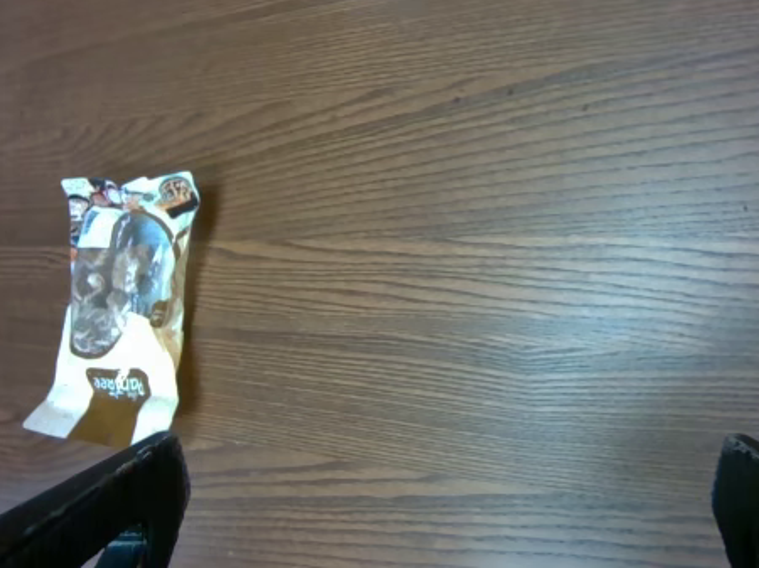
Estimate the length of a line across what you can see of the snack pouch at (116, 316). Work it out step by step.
Actual span ≈ 22.3 cm
Opposite edges: (96, 441), (138, 180)
Span in pixels = sqrt((138 - 96)^2 + (441 - 180)^2) = 264 px
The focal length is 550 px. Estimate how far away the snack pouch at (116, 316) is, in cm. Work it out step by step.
Distance = focal length * actual span / span in pixels = 550 * 22.3 / 264 = 46.5 cm
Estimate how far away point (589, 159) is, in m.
0.36
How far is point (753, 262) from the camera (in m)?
0.32
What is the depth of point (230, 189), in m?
0.47
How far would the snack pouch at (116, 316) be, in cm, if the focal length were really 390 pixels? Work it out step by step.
Distance = focal length * actual span / span in pixels = 390 * 22.3 / 264 = 32.9 cm
